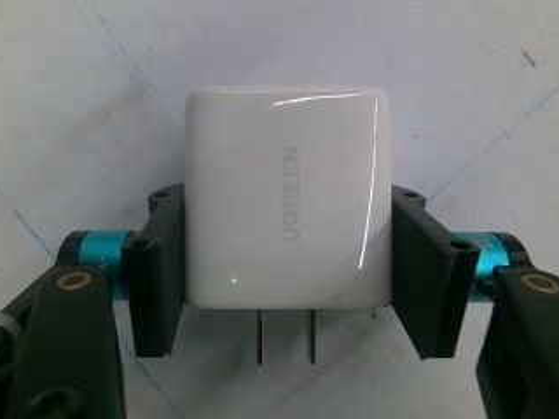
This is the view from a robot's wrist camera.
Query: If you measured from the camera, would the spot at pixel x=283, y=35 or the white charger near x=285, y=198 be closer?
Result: the white charger near x=285, y=198
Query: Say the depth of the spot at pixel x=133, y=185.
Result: ~4 in
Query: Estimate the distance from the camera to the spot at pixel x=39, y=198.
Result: ~4 in
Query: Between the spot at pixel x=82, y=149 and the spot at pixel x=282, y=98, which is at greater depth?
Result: the spot at pixel x=82, y=149
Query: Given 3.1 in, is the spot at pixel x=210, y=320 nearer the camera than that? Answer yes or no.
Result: no
